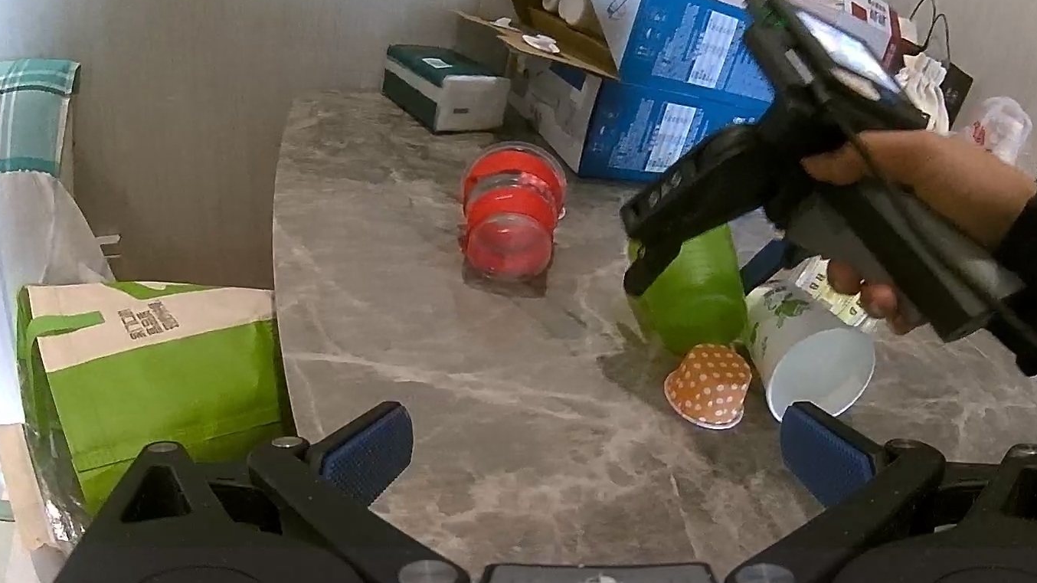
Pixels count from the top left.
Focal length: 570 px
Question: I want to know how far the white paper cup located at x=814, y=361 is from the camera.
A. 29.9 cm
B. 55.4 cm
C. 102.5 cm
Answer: A

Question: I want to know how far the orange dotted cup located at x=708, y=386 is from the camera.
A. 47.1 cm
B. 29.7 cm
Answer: B

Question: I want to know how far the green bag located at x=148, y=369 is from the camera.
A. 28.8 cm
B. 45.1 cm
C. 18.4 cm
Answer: A

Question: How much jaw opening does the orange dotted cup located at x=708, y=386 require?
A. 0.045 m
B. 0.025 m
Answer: A

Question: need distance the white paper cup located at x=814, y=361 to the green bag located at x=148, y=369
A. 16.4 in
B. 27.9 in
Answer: A

